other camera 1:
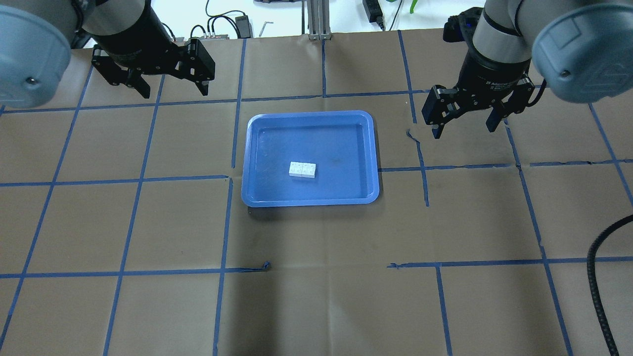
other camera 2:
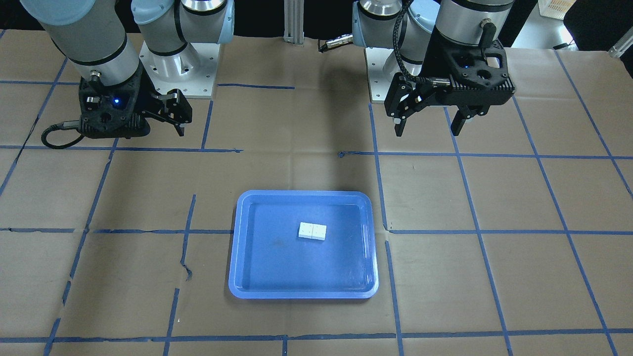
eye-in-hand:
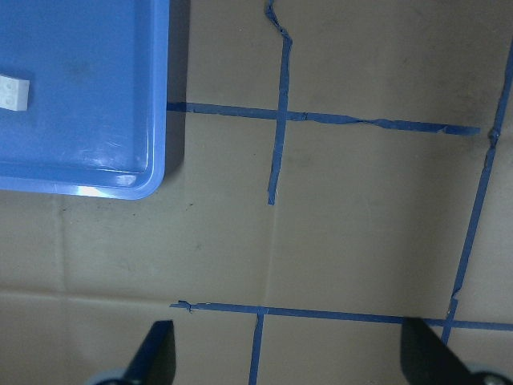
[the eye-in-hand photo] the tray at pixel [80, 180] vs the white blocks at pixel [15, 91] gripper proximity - The tray.
